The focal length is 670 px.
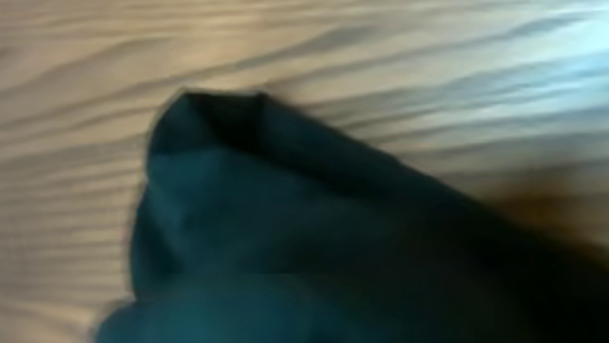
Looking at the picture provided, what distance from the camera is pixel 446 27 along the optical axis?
22.1 centimetres

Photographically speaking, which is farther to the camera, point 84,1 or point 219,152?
point 84,1

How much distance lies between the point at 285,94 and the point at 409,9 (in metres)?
0.059

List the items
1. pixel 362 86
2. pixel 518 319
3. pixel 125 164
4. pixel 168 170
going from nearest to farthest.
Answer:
pixel 518 319 < pixel 362 86 < pixel 168 170 < pixel 125 164

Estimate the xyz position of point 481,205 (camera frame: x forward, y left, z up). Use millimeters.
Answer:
(221, -60, -11)

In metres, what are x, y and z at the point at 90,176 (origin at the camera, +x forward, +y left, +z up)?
(0.309, 0.093, -0.002)

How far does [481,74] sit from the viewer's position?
217 mm

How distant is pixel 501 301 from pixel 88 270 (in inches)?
7.62

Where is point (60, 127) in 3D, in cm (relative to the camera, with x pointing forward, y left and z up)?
(31.6, 10.9, 2.1)

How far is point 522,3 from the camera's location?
0.681 ft

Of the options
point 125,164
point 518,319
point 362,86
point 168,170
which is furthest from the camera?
point 125,164

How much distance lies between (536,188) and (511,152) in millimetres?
14

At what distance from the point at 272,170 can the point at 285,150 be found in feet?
0.035

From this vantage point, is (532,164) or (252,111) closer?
(532,164)

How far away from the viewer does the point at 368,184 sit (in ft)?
0.767

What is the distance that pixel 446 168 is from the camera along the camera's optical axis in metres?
0.226

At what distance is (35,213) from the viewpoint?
12.92 inches

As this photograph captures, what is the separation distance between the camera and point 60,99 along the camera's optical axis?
31.4cm

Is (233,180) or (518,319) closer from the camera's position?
(518,319)

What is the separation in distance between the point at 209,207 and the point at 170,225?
1.8 cm

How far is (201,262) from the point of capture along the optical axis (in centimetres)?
23.5

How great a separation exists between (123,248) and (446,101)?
6.25 inches

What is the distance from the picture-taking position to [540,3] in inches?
8.06
